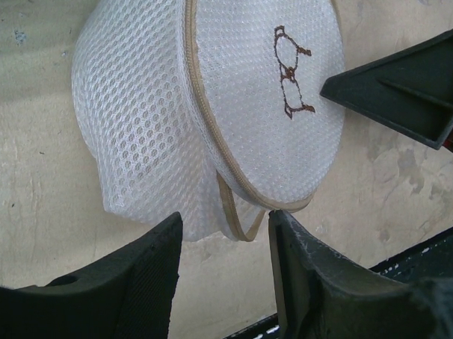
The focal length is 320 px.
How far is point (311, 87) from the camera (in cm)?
20.6
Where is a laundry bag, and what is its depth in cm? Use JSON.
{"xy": [208, 57], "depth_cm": 13.9}
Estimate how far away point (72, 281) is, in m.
0.072
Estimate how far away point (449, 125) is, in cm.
17.2
